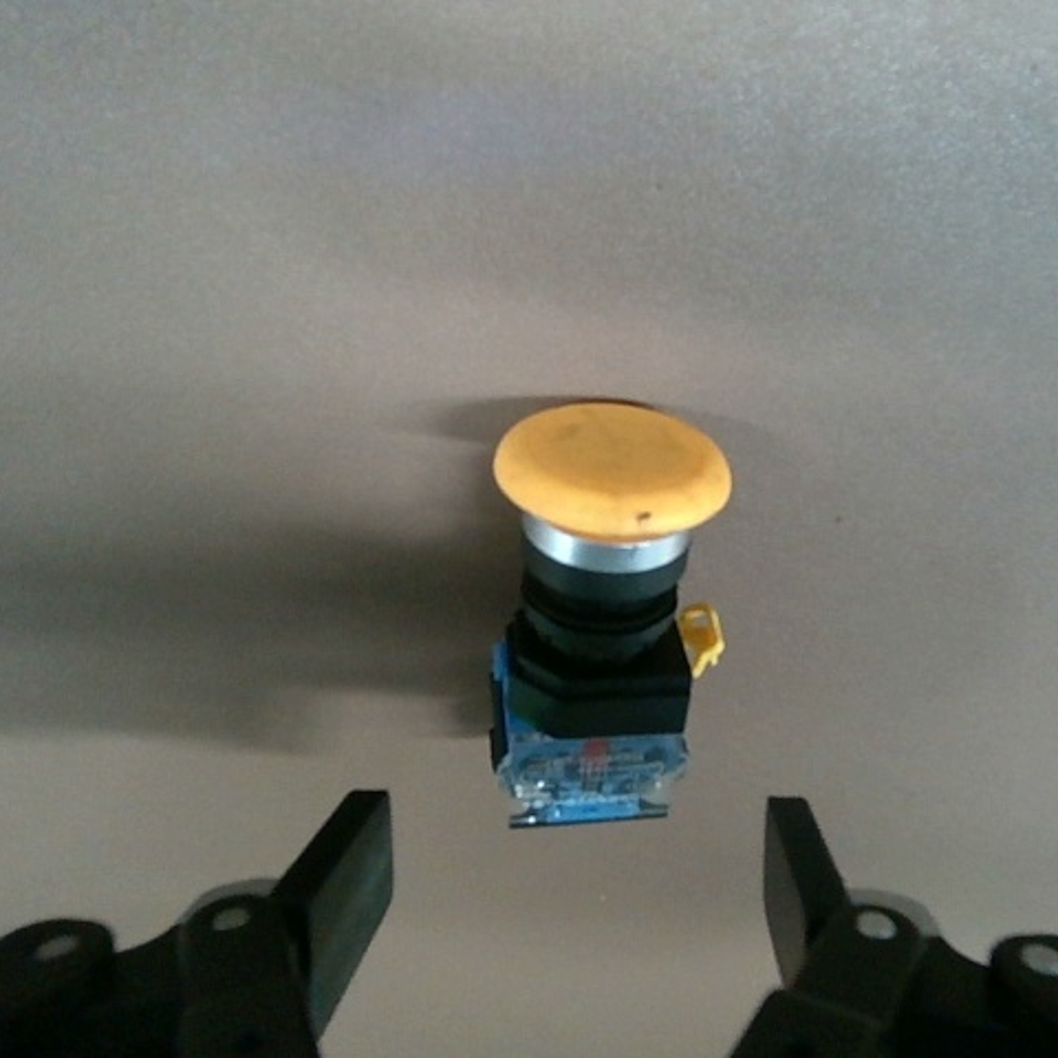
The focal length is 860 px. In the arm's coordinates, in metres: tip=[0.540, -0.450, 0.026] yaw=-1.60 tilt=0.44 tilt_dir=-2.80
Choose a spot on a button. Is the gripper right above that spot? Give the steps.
Button: pixel (598, 638)
Spot straight below the gripper: (559, 744)
Gap right in the image ≈ 0.006 m
Gap up in the image ≈ 0.050 m
Image right, in the arm's axes = (cos(yaw), sin(yaw)) = (cos(-1.60), sin(-1.60)) = (-0.029, -1.000)
Image up, in the arm's axes = (-sin(yaw), cos(yaw)) = (1.000, -0.029)
Move = gap right × image right + gap up × image up = 0.006 × (-0.029, -1.000) + 0.050 × (1.000, -0.029) = (0.050, -0.007) m
Target = tip + move = (0.540, -0.450) + (0.050, -0.007) = (0.590, -0.457) m
Length of the move = √(0.050² + (-0.007)²) = 0.050 m
Lined up (within 0.02 m)? 0.050 ≥ 0.02, so no
